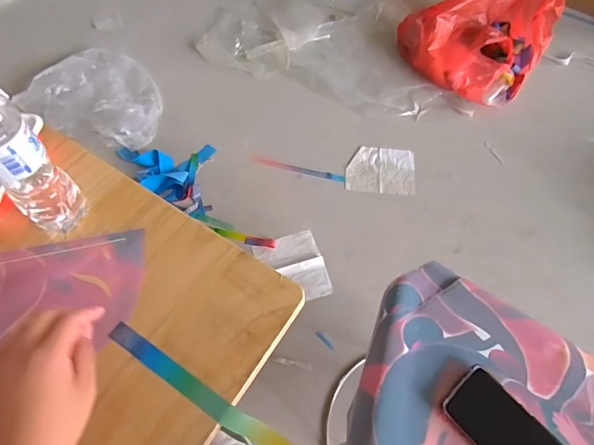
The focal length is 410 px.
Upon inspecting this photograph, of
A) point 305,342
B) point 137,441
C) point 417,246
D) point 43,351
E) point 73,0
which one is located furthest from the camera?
point 73,0

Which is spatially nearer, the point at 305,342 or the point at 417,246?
the point at 305,342

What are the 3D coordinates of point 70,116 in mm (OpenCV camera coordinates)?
(-664, -313, 1203)

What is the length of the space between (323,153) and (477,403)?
75.5cm

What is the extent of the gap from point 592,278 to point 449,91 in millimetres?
660

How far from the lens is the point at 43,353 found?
0.351 meters

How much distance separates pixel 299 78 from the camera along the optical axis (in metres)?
1.309

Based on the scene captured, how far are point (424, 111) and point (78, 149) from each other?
1021mm

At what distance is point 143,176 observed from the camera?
1.115 metres

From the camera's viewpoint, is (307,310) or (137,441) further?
(307,310)

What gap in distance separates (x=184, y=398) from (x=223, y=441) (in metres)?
0.449

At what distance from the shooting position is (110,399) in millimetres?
425

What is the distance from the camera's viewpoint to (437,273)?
59.0 cm

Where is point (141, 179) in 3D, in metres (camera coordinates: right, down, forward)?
(-0.416, -0.117, 1.109)

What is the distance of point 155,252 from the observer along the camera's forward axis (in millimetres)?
496

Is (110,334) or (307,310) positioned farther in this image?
(307,310)

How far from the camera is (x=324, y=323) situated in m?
0.969

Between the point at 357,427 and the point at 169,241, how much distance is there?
32.1 cm

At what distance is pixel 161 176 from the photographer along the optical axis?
1115 millimetres

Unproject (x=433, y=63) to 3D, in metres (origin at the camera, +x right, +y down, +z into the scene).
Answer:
(0.437, -0.509, 1.301)

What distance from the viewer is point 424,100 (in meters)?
1.286

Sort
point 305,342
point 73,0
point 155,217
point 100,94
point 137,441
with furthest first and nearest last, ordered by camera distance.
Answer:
1. point 73,0
2. point 100,94
3. point 305,342
4. point 155,217
5. point 137,441

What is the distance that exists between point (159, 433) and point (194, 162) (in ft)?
2.767
